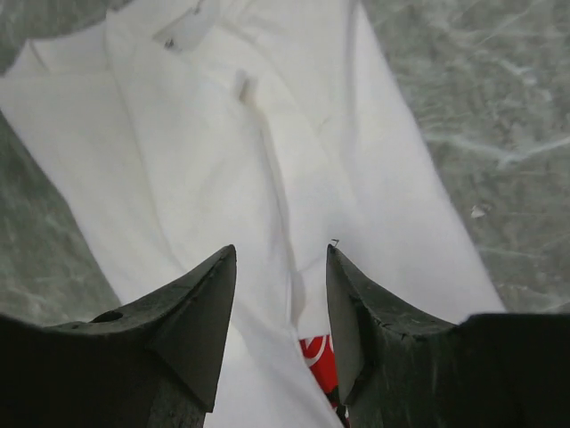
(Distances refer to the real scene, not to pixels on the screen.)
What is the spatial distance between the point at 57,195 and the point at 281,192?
18.2 centimetres

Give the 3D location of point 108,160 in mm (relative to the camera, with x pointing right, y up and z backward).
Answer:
(-141, 39, -267)

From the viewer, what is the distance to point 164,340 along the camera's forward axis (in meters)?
0.069

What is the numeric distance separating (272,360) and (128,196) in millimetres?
171

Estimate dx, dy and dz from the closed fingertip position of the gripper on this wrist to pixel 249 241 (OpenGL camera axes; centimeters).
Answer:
(-2.6, -0.3, -11.5)

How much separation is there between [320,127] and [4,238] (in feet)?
0.908

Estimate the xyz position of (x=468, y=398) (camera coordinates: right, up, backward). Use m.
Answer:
(0.018, -0.019, -0.036)

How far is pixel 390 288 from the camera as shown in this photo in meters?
0.258

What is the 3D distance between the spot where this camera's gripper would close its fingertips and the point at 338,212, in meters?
0.113

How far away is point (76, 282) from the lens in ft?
0.948

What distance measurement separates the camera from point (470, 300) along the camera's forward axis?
0.255m

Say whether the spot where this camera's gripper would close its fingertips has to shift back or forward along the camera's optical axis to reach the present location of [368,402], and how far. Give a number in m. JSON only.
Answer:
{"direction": "back", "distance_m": 0.079}

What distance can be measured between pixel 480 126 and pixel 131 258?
269 millimetres

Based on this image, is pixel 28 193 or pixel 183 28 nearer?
pixel 183 28

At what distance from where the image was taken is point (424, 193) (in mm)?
246

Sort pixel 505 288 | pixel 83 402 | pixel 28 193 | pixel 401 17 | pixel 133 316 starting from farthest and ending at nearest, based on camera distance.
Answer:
pixel 28 193 > pixel 505 288 > pixel 401 17 > pixel 133 316 > pixel 83 402

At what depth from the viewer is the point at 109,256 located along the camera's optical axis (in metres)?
0.262

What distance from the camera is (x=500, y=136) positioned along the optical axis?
0.236 m

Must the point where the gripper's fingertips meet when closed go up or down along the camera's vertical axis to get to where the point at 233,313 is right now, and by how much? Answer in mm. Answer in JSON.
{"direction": "down", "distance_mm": 61}

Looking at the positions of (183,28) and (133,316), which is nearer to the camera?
(133,316)

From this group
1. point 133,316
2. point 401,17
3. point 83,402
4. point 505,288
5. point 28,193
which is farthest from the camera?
point 28,193

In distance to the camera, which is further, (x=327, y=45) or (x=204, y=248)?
(x=204, y=248)

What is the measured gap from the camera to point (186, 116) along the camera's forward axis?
0.839 ft

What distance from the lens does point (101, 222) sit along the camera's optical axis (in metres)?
0.261

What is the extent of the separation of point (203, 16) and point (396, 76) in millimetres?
140

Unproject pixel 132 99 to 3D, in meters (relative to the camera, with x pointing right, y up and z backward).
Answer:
(-0.119, 0.084, -0.258)

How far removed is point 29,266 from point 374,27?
0.329 metres
